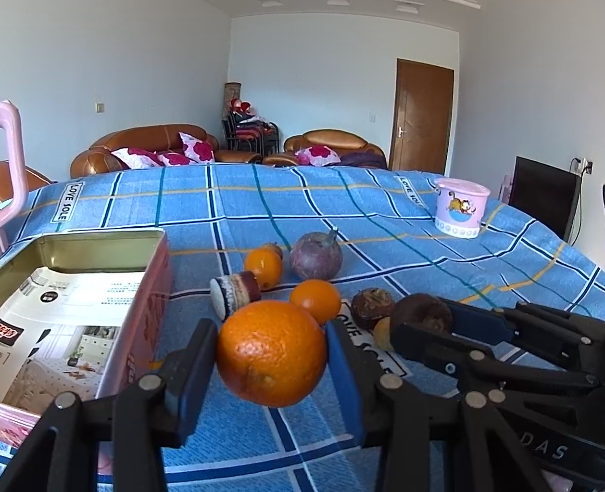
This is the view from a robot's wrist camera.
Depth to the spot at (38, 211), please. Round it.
32 cm
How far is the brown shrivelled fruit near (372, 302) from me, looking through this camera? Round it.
22 cm
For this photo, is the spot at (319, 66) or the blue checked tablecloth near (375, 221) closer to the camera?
the blue checked tablecloth near (375, 221)
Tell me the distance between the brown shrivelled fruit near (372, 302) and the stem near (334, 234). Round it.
7 cm
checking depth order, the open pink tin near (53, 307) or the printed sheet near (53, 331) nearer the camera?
the printed sheet
